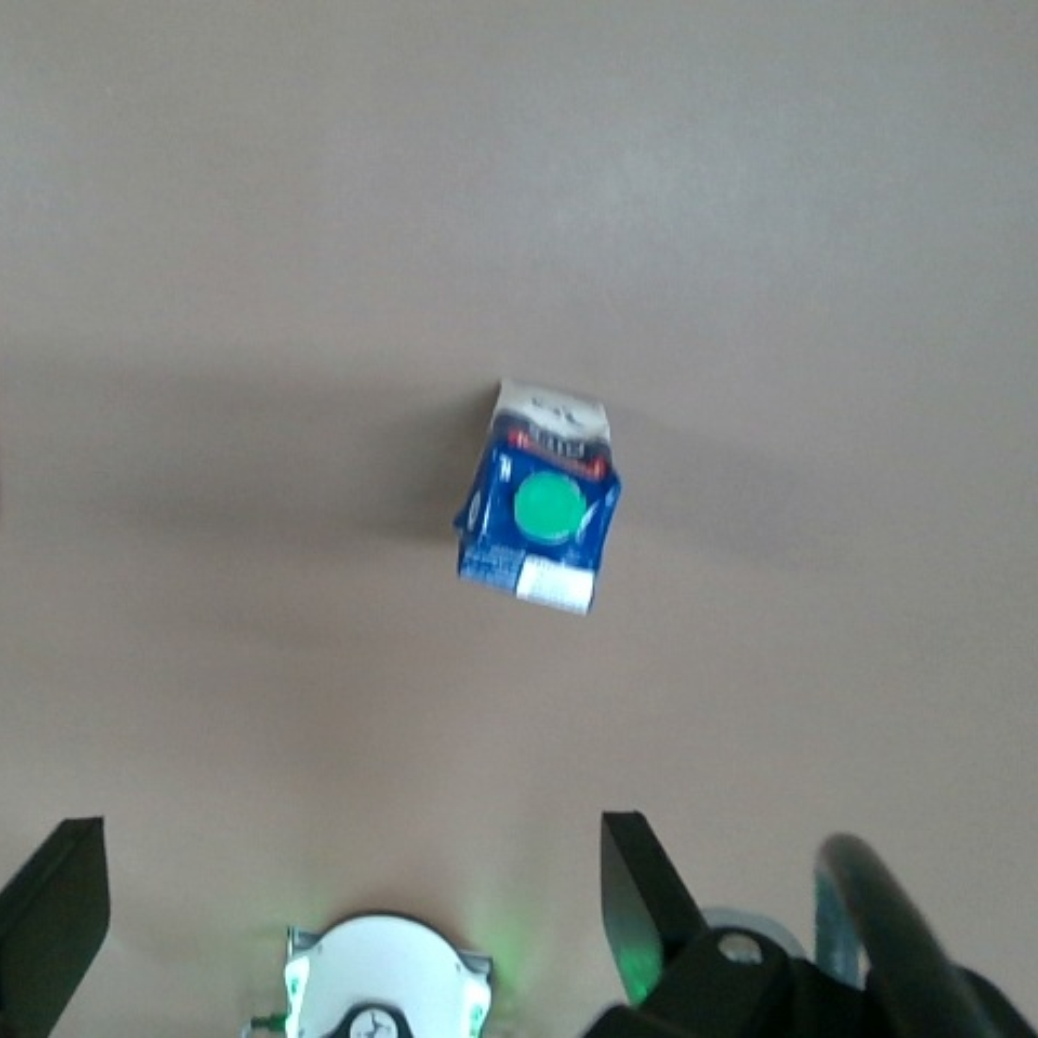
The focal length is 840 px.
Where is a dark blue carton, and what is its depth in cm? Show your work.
Location: (530, 524)
Endpoints: (477, 478), (613, 514)
Size in pixels = √((613 - 477)² + (514 - 478)²) = 141 px
Actual size ≈ 7.2 cm
Distance from the camera = focal length · actual size / size in pixels = 840 · 7.2 / 141 = 42.9 cm
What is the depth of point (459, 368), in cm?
60.3
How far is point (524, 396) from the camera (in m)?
0.559
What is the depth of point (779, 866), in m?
0.694
